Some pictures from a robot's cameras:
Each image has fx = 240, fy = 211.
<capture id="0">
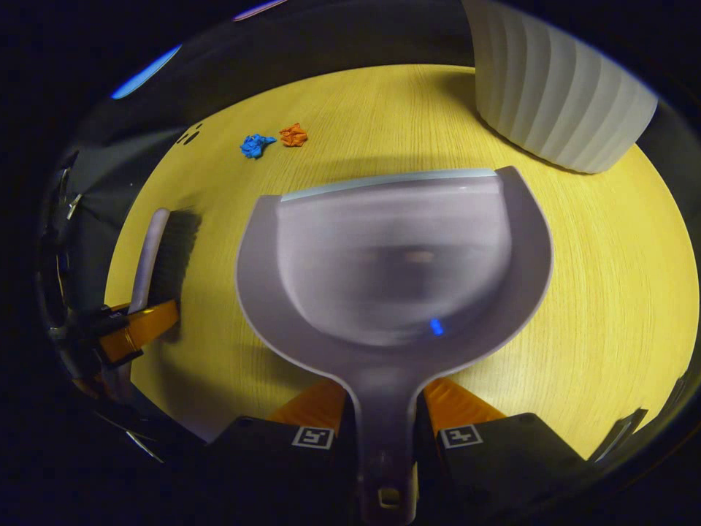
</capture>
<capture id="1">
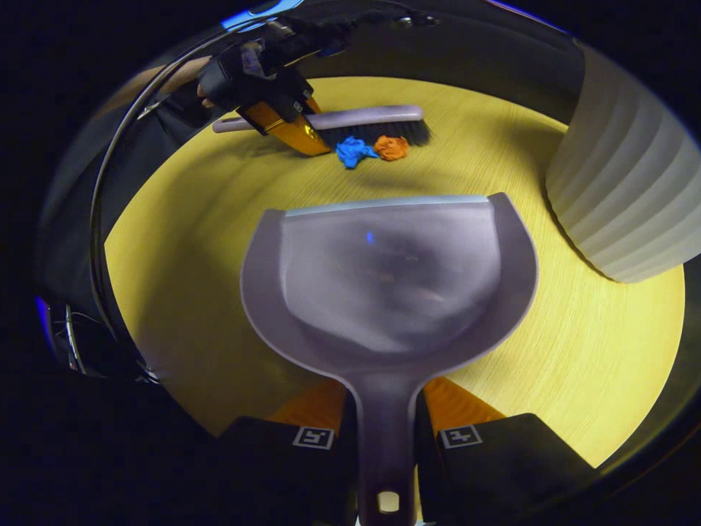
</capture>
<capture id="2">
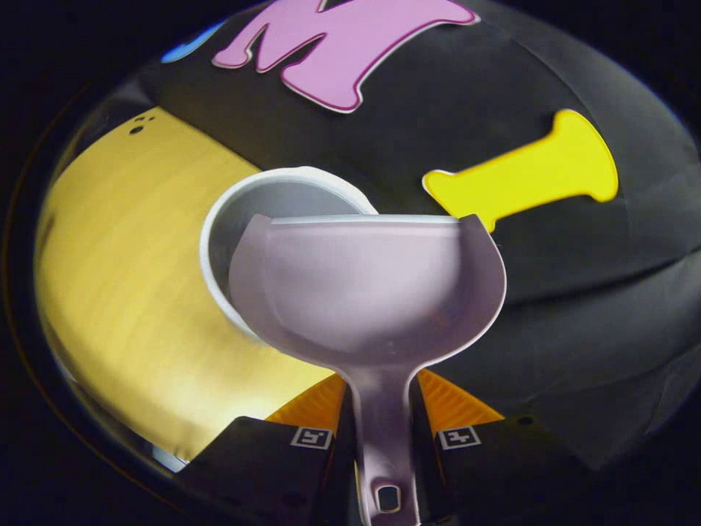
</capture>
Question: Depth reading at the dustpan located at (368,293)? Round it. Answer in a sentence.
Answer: It's about 16cm away.

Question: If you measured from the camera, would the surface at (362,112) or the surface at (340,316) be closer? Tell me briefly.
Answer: Going with the surface at (340,316).

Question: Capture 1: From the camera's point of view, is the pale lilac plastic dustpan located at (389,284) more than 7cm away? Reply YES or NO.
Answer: YES

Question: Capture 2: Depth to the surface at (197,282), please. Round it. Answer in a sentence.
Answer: It's roughly 42cm from the lens.

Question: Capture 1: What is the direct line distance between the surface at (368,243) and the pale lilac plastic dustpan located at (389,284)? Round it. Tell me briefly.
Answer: ~4cm

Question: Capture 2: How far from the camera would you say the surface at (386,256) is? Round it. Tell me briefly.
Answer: Roughly 17cm.

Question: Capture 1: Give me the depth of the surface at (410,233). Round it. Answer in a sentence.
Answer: The camera is 16cm from the surface at (410,233).

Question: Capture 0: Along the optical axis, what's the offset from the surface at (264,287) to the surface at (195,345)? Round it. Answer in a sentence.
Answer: It's 3cm deeper.

